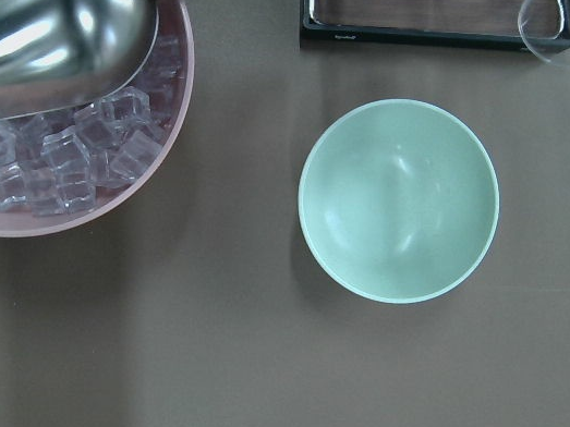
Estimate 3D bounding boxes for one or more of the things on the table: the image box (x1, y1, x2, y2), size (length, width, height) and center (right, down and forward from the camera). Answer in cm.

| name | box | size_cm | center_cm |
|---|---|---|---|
| light green bowl | [299, 99, 499, 303] | [13.2, 13.0, 5.3] | [7.2, -0.6, 37.0] |

